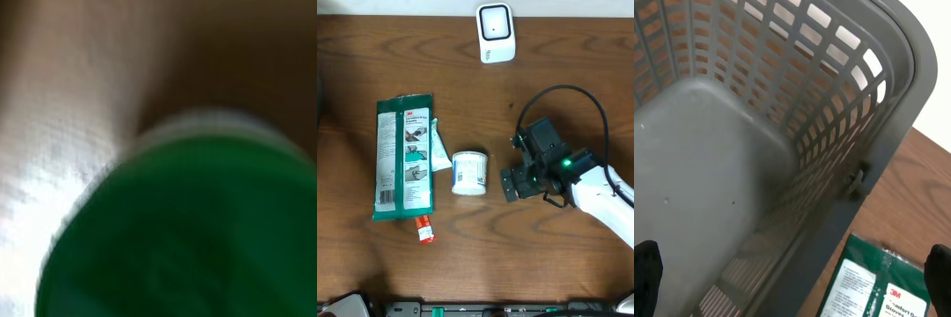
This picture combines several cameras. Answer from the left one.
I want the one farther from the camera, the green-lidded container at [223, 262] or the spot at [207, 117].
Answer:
The spot at [207, 117].
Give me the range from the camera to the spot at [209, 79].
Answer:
Around 15.2 cm.
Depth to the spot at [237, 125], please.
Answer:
Around 15.4 cm.
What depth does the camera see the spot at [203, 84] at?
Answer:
Around 15.3 cm.
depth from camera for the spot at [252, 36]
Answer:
Around 14.8 cm.
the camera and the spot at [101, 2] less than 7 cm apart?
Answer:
No.
